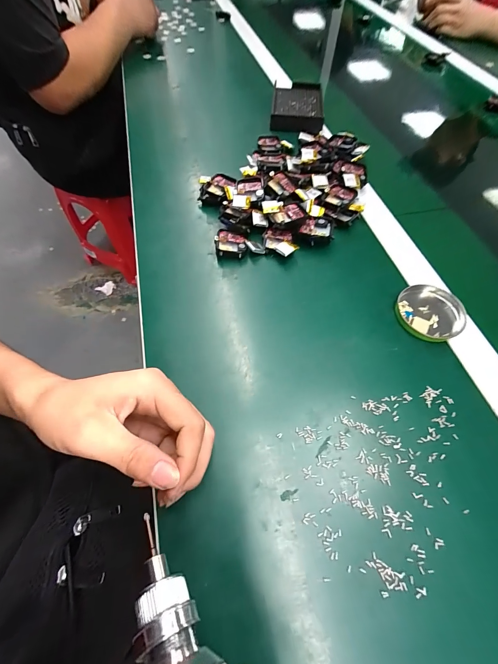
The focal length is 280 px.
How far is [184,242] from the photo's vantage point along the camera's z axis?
1.169ft

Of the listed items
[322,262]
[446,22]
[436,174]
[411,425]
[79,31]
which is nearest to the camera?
[411,425]

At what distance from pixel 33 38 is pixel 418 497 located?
2.667 ft

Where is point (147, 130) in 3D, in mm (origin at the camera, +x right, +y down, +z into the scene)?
(-266, -529, 747)

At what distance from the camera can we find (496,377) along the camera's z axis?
26.5cm

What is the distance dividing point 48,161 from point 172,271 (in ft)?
1.973

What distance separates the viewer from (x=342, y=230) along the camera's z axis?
1.185 feet

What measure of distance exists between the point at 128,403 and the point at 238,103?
81.5 centimetres

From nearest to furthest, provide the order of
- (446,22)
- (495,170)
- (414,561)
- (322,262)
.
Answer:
(414,561), (322,262), (446,22), (495,170)

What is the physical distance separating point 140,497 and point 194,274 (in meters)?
0.245

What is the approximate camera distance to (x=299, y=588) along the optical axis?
194 mm

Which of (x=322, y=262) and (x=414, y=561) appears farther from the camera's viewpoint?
(x=322, y=262)

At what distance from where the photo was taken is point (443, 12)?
28.71 inches

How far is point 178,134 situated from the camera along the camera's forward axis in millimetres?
768

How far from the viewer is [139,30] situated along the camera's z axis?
0.655 m

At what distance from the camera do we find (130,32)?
664mm

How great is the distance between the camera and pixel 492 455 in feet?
0.768

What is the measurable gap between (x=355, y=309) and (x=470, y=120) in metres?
1.291

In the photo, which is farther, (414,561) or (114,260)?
(114,260)

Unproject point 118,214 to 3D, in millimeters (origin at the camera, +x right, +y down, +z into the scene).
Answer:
(-438, -394, 952)

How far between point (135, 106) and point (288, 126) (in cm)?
44.2

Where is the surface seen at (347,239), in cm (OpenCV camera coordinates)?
(12.5, -11.7, 36.0)

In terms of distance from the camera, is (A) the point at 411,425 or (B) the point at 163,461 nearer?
(B) the point at 163,461
